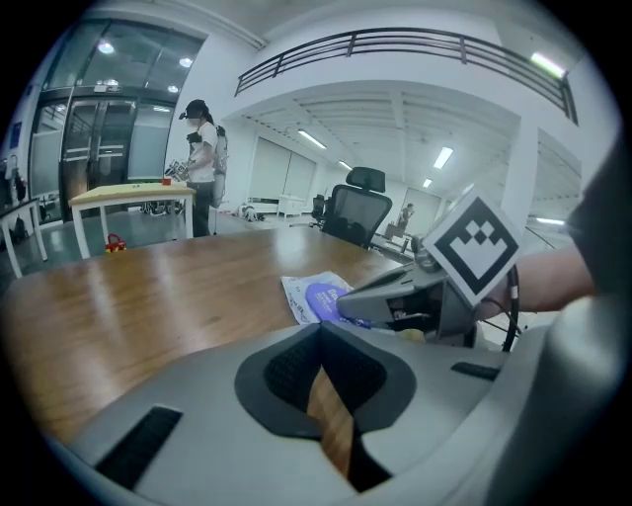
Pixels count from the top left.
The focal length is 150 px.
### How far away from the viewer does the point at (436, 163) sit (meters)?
About 2.330 meters from the camera.

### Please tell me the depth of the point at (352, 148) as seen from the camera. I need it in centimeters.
About 390.7 centimeters from the camera.

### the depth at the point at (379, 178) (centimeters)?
Maybe 105.8 centimeters.

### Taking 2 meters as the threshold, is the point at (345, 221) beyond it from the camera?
no

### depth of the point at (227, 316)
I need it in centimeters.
Roughly 16.5 centimeters from the viewpoint.

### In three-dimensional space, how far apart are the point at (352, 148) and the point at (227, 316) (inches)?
Somewhere around 198.4 inches.

